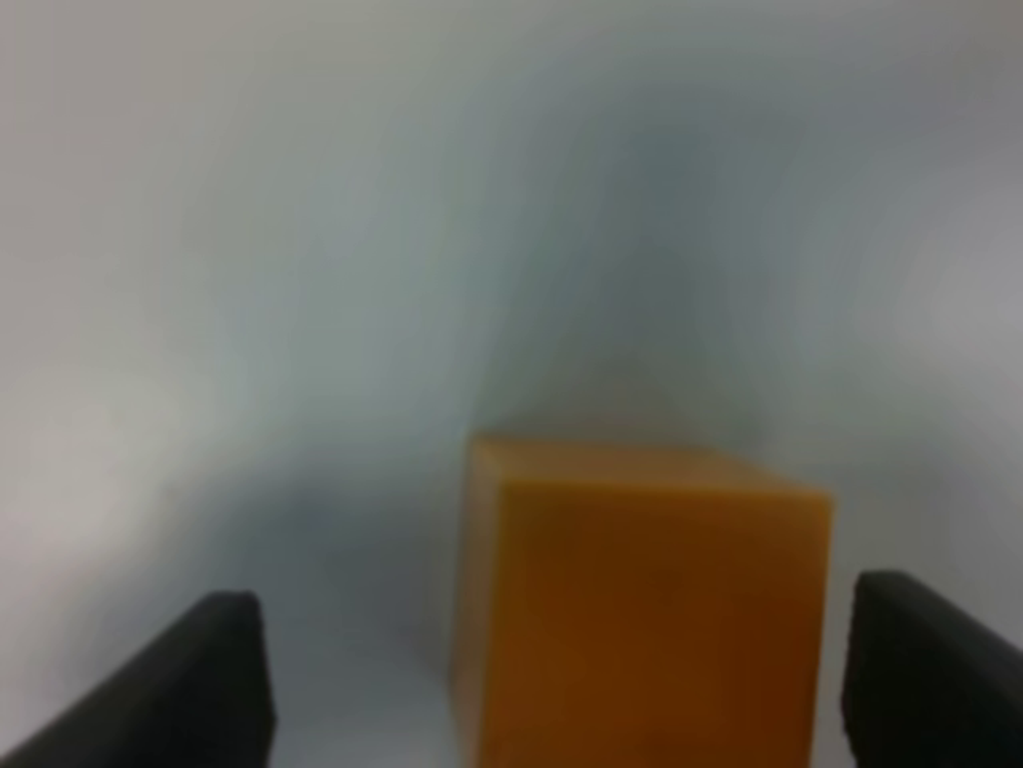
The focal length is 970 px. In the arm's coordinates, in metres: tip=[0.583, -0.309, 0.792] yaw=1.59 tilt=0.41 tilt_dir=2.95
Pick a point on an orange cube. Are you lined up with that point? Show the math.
Orange cube: at (640, 608)
Spot straight below the gripper: (535, 627)
Gap right in the picture ≈ 0.012 m
Gap up in the picture ≈ 0.003 m
Picture right, in the arm's axes = (cos(yaw), sin(yaw)) = (cos(1.59), sin(1.59)) = (-0.019, 1.000)
Picture up, in the arm's axes = (-sin(yaw), cos(yaw)) = (-1.000, -0.019)
Move = gap right * picture right + gap up * picture up = 0.012 * (-0.019, 1.000) + 0.003 * (-1.000, -0.019) = (-0.003, 0.012) m
Goal = tip + move = (0.583, -0.309) + (-0.003, 0.012) = (0.580, -0.297) m
Length of the move = sqrt((-0.003)^2 + 0.012^2) = 0.012 m
Lined up (within 0.02 m)? 0.012 < 0.02, so yes
